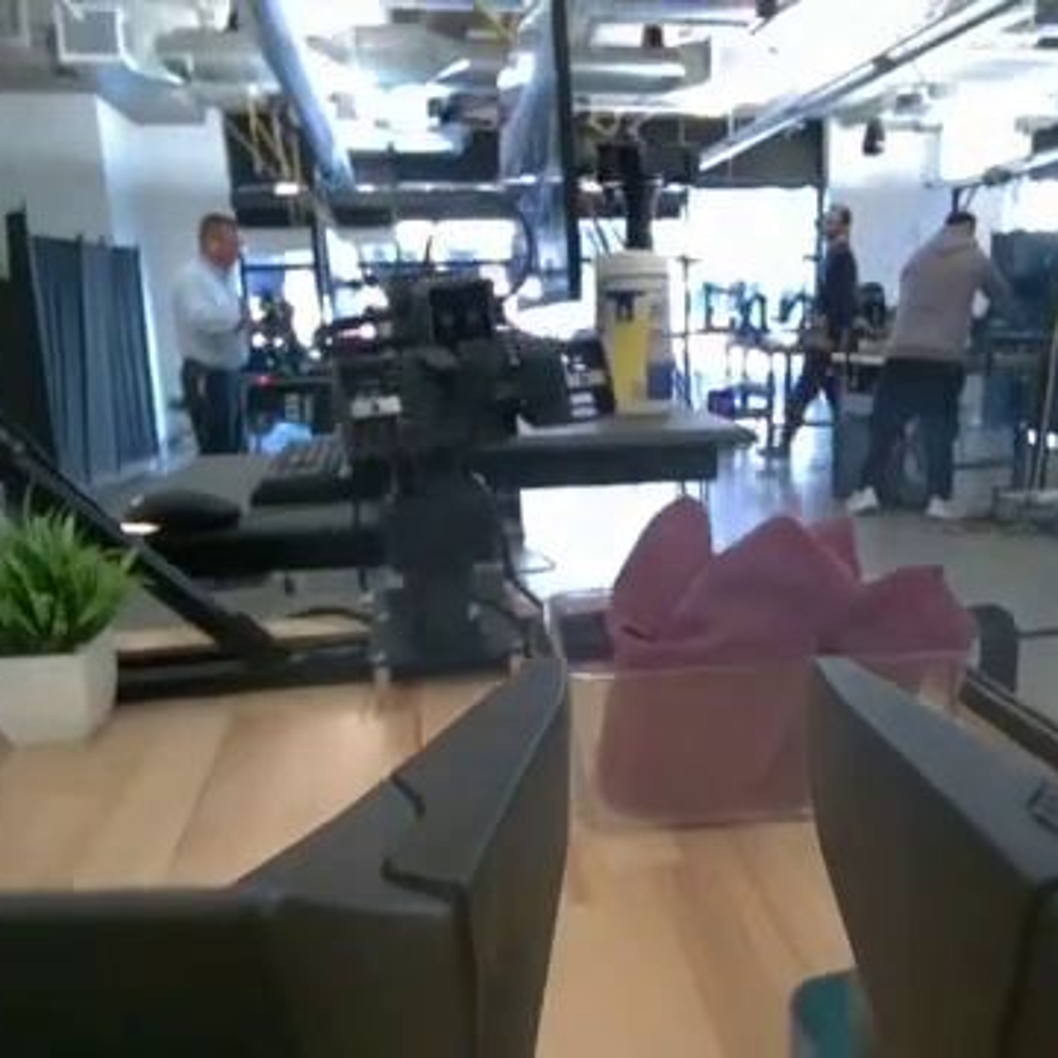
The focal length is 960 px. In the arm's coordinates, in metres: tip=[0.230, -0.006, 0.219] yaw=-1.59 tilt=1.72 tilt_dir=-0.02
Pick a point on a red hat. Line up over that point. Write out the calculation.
Red hat: pixel (777, 624)
Where the gripper would land: below the picture
Offset right in the picture ≈ 0.079 m
Offset up in the picture ≈ 0.392 m
Picture right, in the arm's axes = (cos(yaw), sin(yaw)) = (cos(-1.59), sin(-1.59)) = (-0.019, -1.000)
Picture up, in the arm's axes = (-sin(yaw), cos(yaw)) = (1.000, -0.019)
Move = offset right · picture right + offset up · picture up = 0.079 · (-0.019, -1.000) + 0.392 · (1.000, -0.019) = (0.390, -0.086) m
Target = tip + move = (0.230, -0.006) + (0.390, -0.086) = (0.620, -0.092) m
Distance to move = √(0.390² + (-0.086)²) = 0.399 m
Lined up before moving (within 0.02 m)? 0.399 ≥ 0.02, so no
